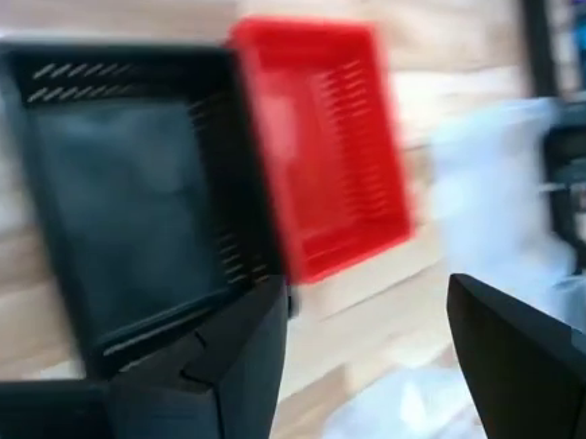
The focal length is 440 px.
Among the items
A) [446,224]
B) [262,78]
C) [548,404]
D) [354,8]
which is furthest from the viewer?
[446,224]

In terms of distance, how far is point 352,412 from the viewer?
371mm

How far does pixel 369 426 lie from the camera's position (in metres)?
0.382

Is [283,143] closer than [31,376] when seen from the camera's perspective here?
No

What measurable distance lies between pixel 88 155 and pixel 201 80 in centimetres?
7.6

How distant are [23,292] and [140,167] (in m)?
0.090

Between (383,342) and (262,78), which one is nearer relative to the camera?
(262,78)

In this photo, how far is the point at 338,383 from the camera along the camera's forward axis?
363 millimetres

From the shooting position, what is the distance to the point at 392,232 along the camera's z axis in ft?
1.034

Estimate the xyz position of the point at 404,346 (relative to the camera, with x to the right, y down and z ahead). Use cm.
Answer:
(10.9, 12.3, 41.4)

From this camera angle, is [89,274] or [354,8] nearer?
[89,274]

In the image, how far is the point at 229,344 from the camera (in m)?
0.071

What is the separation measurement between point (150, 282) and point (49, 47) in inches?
5.32

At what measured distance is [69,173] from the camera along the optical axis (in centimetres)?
24.6

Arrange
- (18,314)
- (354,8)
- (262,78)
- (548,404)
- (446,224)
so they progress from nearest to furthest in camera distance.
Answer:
(548,404) < (18,314) < (262,78) < (354,8) < (446,224)

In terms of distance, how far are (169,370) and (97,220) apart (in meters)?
0.212

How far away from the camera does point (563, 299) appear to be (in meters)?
0.637

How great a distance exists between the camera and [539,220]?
602 mm

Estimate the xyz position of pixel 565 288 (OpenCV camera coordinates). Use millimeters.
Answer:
(418, 107, 635)

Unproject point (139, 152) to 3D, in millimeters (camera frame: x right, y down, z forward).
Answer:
(-91, -40, 268)

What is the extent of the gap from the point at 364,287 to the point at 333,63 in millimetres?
189

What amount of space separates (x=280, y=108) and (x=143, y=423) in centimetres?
30.3

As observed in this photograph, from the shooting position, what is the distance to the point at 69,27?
0.832 feet
